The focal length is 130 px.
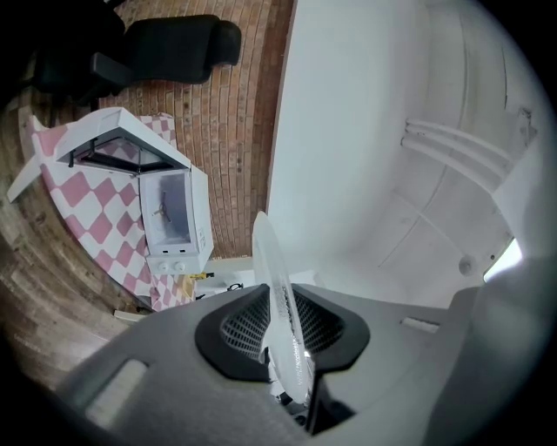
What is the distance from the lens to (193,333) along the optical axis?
0.148 ft

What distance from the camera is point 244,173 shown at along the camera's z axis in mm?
1048

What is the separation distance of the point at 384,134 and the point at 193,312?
169.1 cm

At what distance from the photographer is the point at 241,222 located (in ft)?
4.441

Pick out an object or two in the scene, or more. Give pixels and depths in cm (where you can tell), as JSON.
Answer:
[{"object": "plate", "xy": [280, 301]}, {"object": "open microwave", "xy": [169, 213], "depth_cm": 62.4}]

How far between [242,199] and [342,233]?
139.3 cm

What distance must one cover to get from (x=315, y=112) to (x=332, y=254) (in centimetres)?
194.1

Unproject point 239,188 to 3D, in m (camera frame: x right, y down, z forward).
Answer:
(-0.349, -0.304, 1.118)

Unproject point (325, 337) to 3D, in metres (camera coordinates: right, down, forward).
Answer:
(0.030, 0.075, 0.067)

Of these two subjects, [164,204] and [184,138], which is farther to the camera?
[184,138]

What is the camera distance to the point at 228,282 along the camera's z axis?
1619 millimetres

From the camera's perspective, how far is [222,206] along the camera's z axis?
117.2cm

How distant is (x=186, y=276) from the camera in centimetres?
79.3

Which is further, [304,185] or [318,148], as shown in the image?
[304,185]

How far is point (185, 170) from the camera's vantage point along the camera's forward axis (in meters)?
0.448

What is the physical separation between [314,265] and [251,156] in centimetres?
157.2

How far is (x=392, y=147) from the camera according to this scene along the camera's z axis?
3.504 feet
